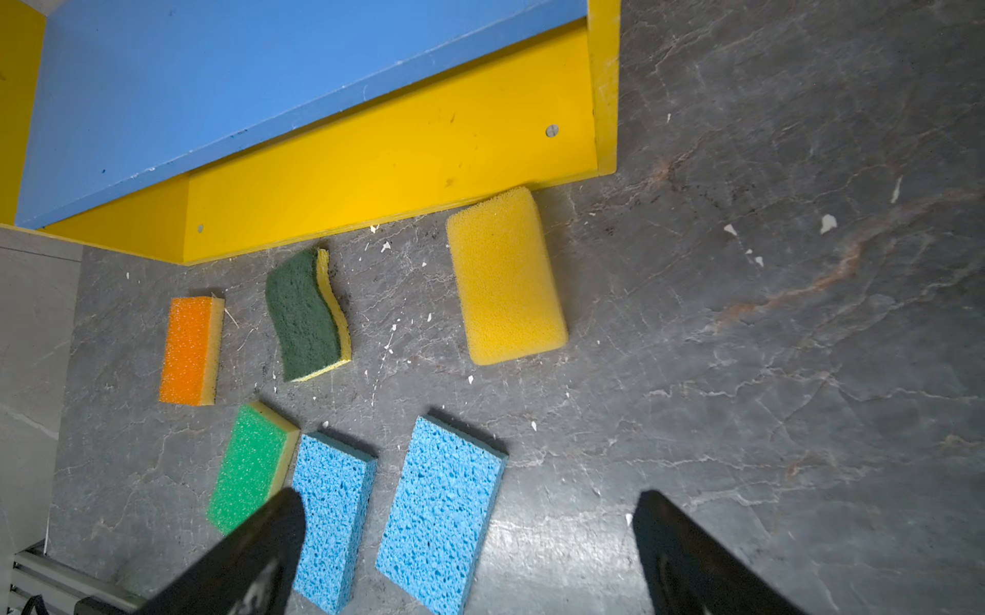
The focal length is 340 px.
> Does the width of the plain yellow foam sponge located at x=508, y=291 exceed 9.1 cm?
No.
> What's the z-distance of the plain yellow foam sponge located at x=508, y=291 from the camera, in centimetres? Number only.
24.8
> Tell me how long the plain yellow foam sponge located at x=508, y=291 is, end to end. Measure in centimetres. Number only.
11.2
